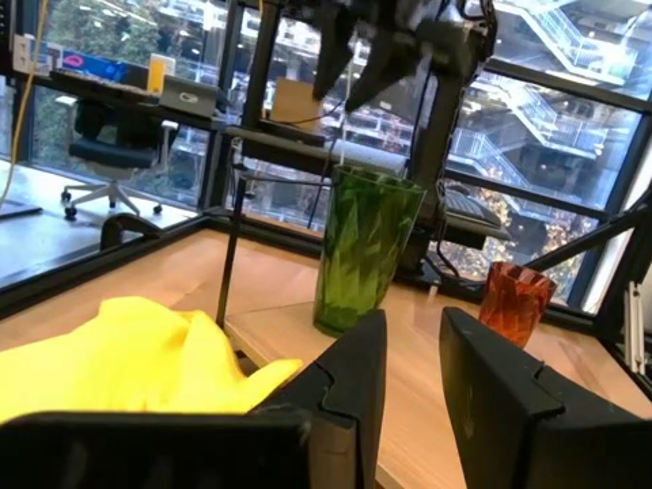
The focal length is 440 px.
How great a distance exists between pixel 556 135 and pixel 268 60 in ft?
6.913

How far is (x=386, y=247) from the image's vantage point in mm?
413

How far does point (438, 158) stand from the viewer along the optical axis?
0.629m

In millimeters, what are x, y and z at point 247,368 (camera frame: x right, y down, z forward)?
(-65, 105, 380)

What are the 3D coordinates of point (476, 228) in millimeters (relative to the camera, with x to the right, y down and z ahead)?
(346, -36, 982)

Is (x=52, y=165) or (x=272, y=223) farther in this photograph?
(x=52, y=165)

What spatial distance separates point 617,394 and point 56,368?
0.574 m

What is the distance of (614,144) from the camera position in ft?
8.264

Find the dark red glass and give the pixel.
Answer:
(516, 302)

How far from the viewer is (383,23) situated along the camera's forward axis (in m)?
0.405

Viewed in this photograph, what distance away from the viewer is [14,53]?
1675 millimetres

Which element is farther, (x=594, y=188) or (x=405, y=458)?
(x=594, y=188)

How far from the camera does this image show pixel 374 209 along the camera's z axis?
398 mm

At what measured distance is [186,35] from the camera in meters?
2.617

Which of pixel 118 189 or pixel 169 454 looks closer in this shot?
pixel 169 454

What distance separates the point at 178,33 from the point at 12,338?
2.647 meters

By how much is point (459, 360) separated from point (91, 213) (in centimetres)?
243.0

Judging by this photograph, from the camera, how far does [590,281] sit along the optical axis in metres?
1.933
